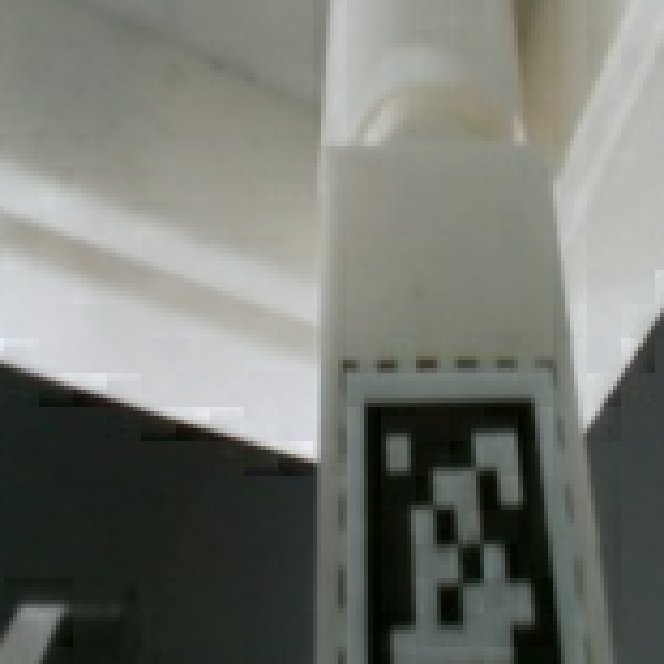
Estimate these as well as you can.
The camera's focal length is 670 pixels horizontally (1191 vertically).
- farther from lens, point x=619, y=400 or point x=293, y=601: point x=293, y=601
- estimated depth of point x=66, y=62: 12.6 centimetres
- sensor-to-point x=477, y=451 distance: 7.9 centimetres
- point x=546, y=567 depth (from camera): 7.4 centimetres
